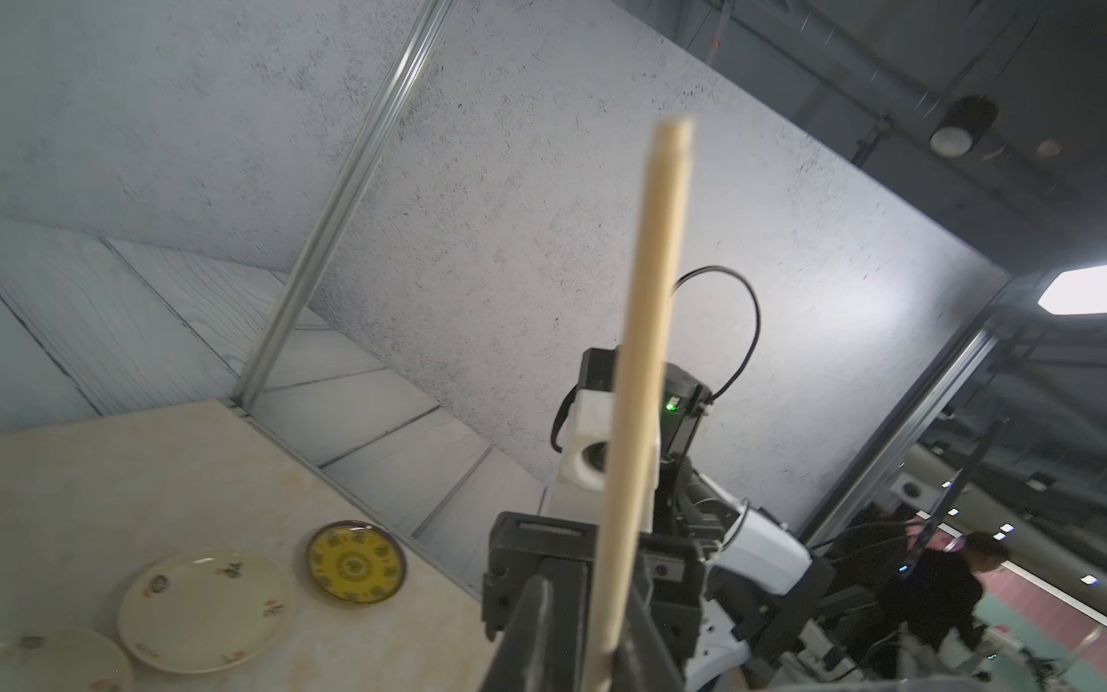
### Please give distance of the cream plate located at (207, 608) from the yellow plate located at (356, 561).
Approximately 0.179 metres.

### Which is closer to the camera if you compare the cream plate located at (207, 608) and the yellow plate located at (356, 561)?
The cream plate.

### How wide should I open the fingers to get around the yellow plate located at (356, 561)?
Approximately 0.147 metres.

